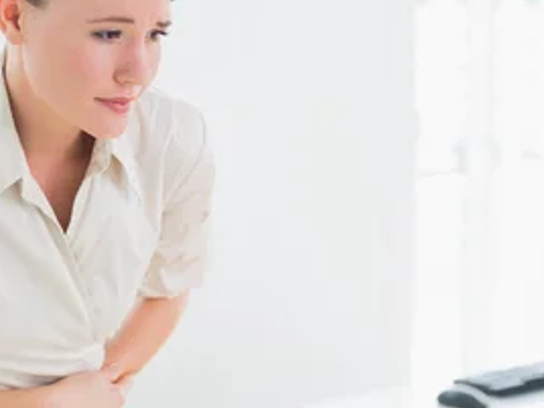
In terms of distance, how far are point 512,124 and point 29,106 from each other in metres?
4.60

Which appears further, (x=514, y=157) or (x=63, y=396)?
(x=514, y=157)

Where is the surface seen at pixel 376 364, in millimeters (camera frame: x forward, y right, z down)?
(5458, 357, 549)

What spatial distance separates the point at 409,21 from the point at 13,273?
3899 mm

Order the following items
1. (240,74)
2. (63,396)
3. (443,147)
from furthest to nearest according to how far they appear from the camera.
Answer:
1. (443,147)
2. (240,74)
3. (63,396)

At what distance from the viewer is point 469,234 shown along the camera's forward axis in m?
5.81

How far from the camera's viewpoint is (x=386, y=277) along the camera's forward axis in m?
5.43

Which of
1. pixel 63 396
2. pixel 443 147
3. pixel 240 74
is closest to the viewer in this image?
pixel 63 396

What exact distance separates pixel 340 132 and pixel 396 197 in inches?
14.0

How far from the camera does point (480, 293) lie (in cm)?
585

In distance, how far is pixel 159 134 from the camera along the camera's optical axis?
1.74 m

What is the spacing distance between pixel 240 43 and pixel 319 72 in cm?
35

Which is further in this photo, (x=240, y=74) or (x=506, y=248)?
(x=506, y=248)

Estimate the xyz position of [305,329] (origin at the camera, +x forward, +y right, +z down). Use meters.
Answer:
(5.21, 0.11, 0.41)

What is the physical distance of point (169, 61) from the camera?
4669 millimetres

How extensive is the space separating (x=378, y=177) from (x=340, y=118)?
0.91 ft

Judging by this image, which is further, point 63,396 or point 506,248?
point 506,248

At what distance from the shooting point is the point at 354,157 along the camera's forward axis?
17.2 ft

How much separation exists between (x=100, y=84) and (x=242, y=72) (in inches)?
134

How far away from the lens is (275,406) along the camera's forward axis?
516 centimetres

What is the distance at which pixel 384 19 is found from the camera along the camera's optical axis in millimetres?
5267

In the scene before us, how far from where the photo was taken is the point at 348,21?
516cm

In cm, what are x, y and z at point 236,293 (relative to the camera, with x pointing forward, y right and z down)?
(497, -11, 28)
